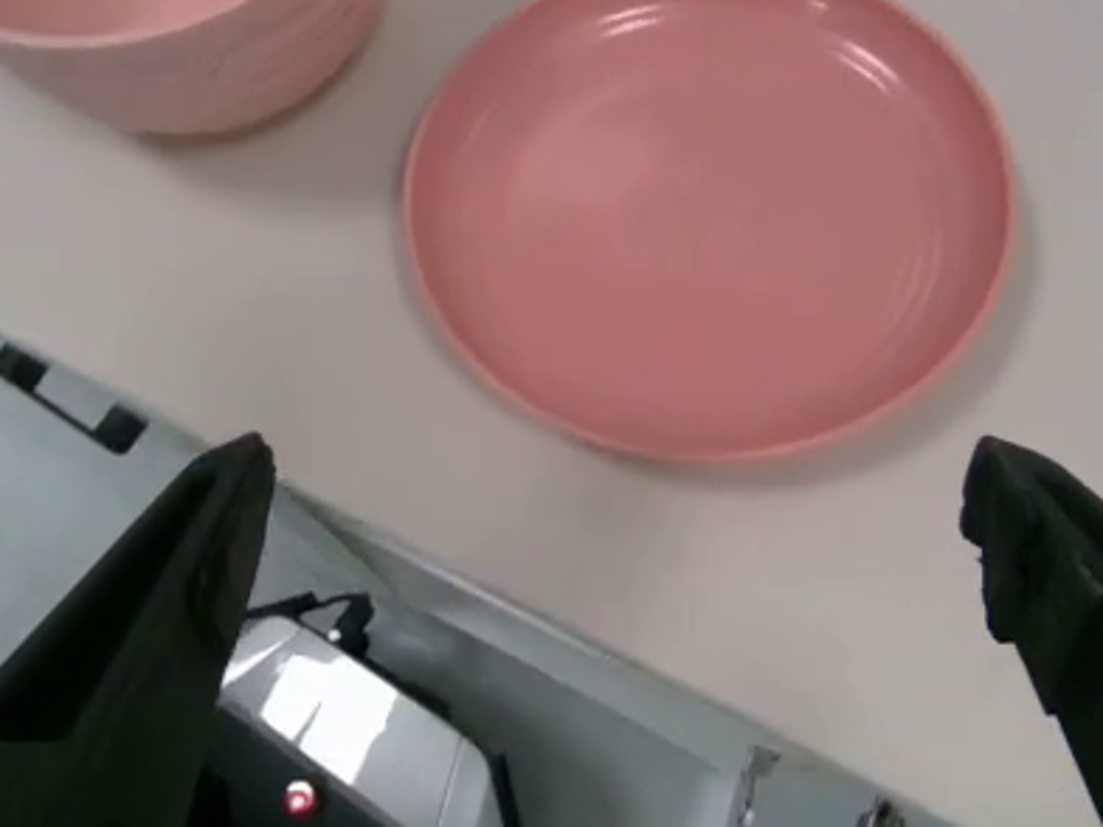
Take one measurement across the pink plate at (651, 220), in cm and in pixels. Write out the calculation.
Physical size ≈ 16.7 cm
Edges: (406, 220), (1011, 220)
Apparent size = 1011 - 406 = 605 px
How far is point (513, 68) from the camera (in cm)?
27.9
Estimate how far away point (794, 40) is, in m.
0.28
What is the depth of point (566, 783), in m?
0.96
